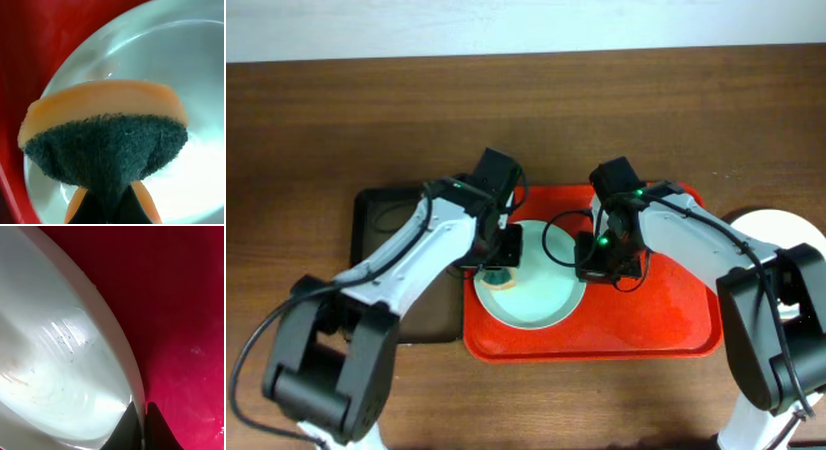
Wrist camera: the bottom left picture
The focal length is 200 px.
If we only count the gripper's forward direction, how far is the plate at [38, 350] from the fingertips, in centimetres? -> 3.3 cm
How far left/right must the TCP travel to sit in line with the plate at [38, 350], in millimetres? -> left by 61 mm
